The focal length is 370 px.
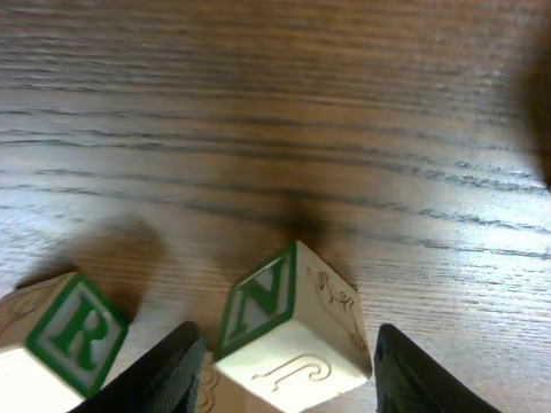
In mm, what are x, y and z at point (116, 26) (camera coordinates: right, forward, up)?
(-35, 82, 39)

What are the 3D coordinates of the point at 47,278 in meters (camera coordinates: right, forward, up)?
(-0.075, 0.124, -0.024)

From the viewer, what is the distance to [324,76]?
3.31 inches

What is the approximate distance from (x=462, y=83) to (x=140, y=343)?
13.4 centimetres

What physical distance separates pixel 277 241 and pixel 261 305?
2.1 cm

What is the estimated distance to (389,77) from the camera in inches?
3.27

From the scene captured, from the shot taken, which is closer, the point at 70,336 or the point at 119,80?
the point at 119,80

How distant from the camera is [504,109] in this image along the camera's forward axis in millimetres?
85

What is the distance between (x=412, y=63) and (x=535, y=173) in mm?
44

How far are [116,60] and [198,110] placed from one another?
0.021m

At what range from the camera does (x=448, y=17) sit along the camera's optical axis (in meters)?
0.076

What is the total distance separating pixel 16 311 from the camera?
0.364 feet

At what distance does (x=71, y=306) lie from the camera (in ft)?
0.369

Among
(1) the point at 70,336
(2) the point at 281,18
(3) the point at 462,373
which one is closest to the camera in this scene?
(2) the point at 281,18

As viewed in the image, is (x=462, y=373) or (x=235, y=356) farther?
(x=462, y=373)

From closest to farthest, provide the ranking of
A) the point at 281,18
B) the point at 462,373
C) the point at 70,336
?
the point at 281,18 < the point at 70,336 < the point at 462,373

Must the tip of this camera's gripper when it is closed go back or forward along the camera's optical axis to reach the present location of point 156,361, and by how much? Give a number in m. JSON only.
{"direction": "back", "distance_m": 0.023}

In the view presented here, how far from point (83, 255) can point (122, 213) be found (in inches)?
0.89

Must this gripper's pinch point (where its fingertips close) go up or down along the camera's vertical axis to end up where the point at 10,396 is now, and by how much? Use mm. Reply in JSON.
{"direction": "down", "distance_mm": 19}

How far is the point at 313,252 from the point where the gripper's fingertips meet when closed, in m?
0.027

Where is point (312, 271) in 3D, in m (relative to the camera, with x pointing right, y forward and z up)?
(0.010, 0.102, -0.018)

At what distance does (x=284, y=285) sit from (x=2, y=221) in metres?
0.087

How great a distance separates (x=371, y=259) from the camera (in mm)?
111

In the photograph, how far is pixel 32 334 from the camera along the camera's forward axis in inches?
3.88

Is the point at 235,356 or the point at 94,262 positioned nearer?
the point at 235,356

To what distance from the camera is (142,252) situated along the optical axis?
4.54 inches

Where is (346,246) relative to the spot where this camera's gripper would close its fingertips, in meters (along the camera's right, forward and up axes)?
(0.018, 0.014, 0.023)
